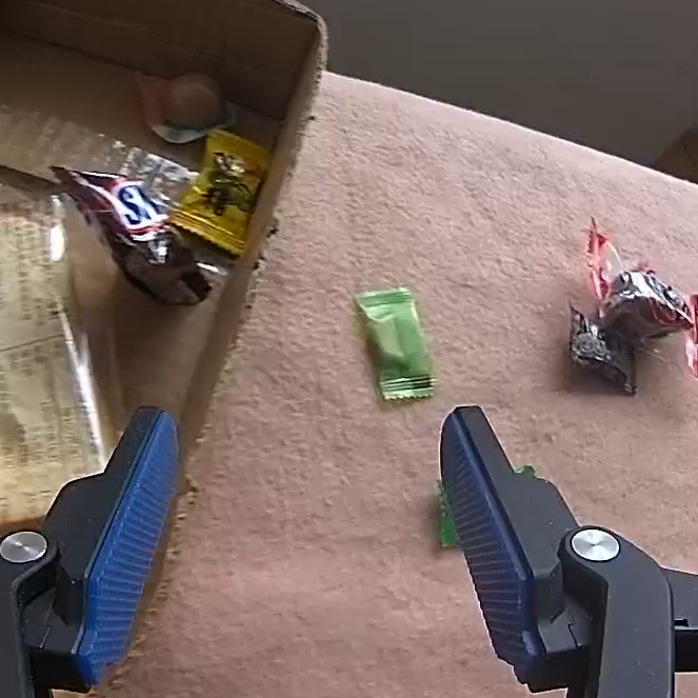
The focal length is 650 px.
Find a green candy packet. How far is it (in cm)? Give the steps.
Location: (387, 312)
Opposite edges: (383, 290), (411, 398)
Apparent span = √((411 - 383)² + (398 - 290)²) = 112 px
Physical span ≈ 4.6 cm
Distance = focal length × physical span / apparent span = 650 × 4.6 / 112 = 26.7 cm
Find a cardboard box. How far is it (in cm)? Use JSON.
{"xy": [32, 32], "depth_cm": 27.8}
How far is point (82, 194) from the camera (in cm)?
17.8
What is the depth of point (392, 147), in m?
0.309
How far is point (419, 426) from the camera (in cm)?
23.7
